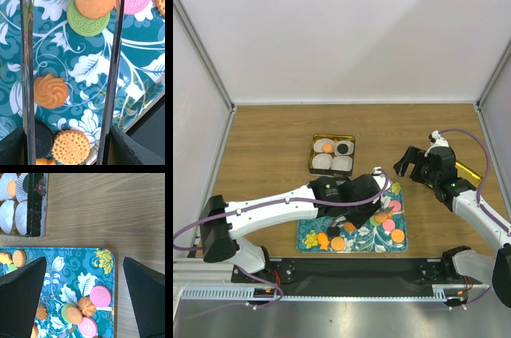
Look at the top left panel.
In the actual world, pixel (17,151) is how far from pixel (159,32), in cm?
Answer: 21.1
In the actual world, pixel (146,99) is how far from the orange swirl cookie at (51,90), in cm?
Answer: 10.9
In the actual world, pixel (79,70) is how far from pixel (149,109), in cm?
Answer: 9.8
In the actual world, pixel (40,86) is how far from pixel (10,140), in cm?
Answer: 15.7
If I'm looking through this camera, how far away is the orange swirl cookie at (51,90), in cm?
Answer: 27.0
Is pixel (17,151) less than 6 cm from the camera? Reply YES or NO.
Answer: NO.
